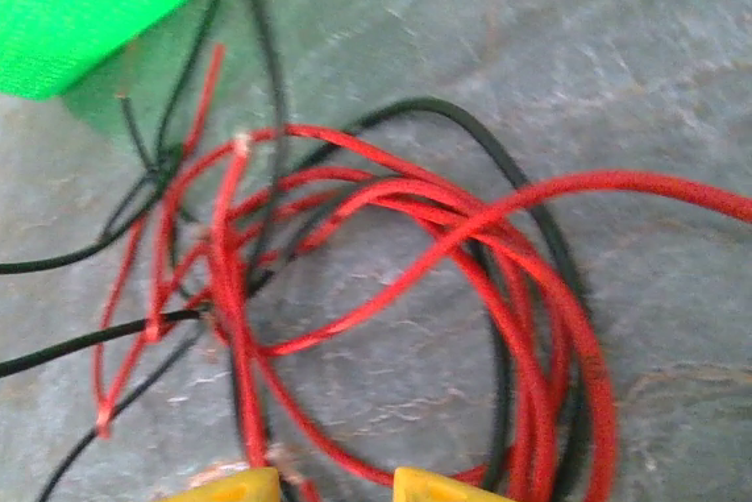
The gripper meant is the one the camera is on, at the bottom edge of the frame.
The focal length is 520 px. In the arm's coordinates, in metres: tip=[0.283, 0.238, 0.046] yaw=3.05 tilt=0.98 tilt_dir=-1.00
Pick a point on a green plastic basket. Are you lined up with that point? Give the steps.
Green plastic basket: at (16, 40)
Spot straight below the gripper: (425, 481)
Error right in the image ≈ -0.175 m
Error up in the image ≈ 0.186 m
Image right, in the arm's axes = (cos(yaw), sin(yaw)) = (cos(3.05), sin(3.05)) = (-0.996, 0.091)
Image up, in the arm's axes = (-sin(yaw), cos(yaw)) = (-0.091, -0.996)
Move = error right × image right + error up × image up = -0.175 × (-0.996, 0.091) + 0.186 × (-0.091, -0.996) = (0.157, -0.201) m
Target = tip + move = (0.283, 0.238) + (0.157, -0.201) = (0.440, 0.037) m
Distance to move = √(0.157² + (-0.201)²) = 0.255 m
Lined up (within 0.02 m)? 0.255 ≥ 0.02, so no
